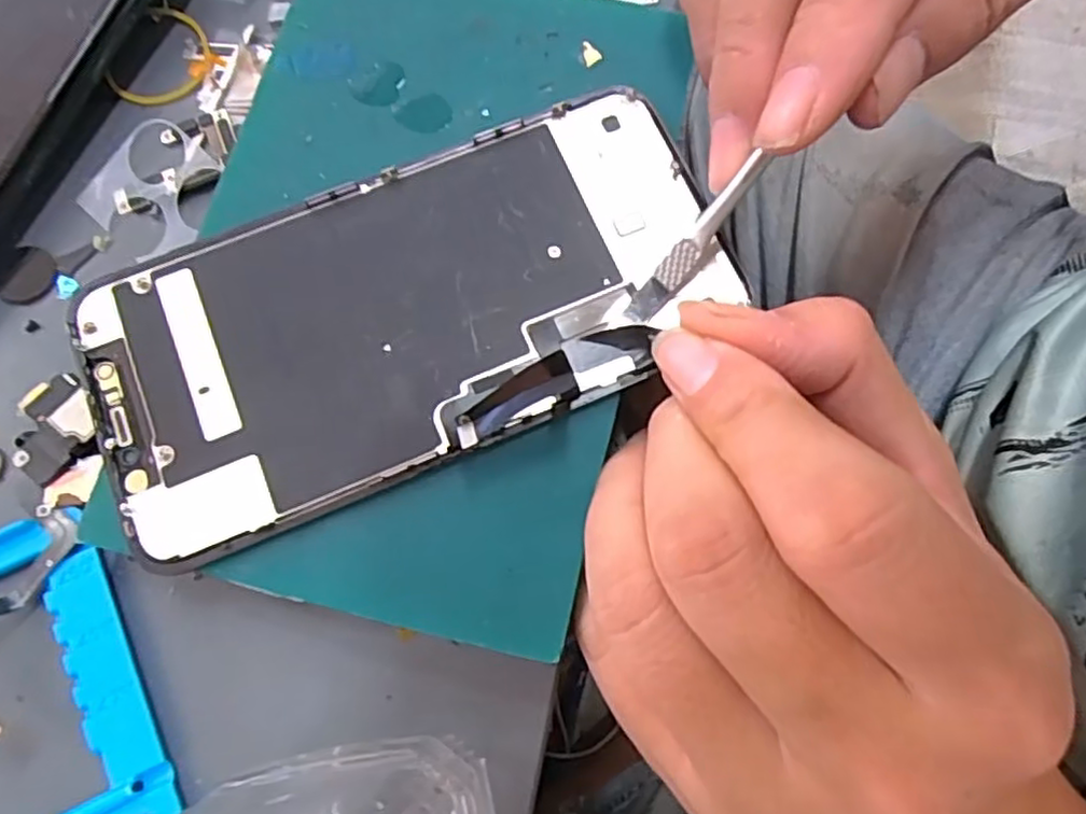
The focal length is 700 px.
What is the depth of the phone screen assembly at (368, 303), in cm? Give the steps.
Opposite edges: (98, 445), (702, 201)
Physical size ≈ 14.5 cm
Apparent size = √((702 - 98)² + (445 - 201)²) = 651 px
Depth = focal length × physical size / apparent size = 700 × 14.5 / 651 = 15.6 cm
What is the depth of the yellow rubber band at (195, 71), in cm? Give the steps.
Opposite edges: (189, 15), (129, 103)
Physical size ≈ 3.1 cm
Apparent size = √((189 - 129)² + (103 - 15)²) = 107 px
Depth = focal length × physical size / apparent size = 700 × 3.1 / 107 = 20.3 cm
